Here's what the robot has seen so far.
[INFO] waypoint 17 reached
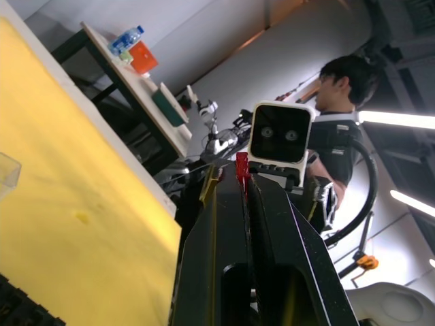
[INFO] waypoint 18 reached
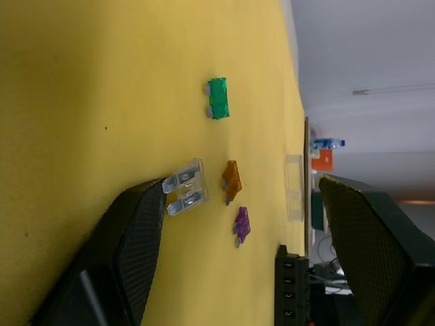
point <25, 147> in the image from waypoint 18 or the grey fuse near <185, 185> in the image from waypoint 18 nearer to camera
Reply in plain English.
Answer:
Point <25, 147> in the image from waypoint 18, by the look of it.
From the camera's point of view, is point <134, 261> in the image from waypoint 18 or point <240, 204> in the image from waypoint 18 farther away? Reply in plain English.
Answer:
I think point <240, 204> in the image from waypoint 18.
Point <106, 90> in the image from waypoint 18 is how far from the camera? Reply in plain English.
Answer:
It's 6.8cm away.
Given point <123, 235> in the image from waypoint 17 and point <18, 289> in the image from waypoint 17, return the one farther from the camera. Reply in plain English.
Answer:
My answer is point <123, 235> in the image from waypoint 17.
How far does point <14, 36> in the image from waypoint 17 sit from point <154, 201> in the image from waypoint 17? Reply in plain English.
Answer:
Best guess: 37.6cm.
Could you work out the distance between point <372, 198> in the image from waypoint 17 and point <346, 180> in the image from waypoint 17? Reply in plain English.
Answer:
~74.3cm
